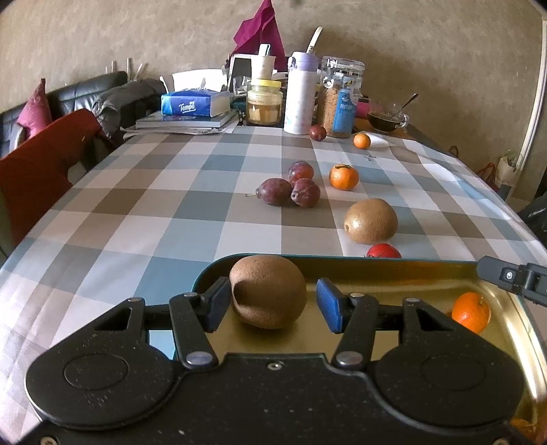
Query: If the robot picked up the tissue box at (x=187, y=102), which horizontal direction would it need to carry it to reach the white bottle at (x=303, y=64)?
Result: Right.
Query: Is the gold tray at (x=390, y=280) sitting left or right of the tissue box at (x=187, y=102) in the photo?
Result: Right.
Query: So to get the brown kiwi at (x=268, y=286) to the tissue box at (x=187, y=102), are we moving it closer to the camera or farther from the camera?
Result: Farther.
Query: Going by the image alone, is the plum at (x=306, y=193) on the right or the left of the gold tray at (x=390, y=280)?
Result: Left.
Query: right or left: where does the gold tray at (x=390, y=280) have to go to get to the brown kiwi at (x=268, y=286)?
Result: Left.
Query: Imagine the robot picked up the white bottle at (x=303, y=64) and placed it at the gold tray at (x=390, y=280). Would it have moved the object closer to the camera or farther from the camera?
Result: Closer.
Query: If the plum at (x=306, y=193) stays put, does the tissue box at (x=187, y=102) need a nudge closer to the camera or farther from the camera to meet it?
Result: Closer.
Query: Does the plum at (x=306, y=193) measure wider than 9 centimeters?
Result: No.
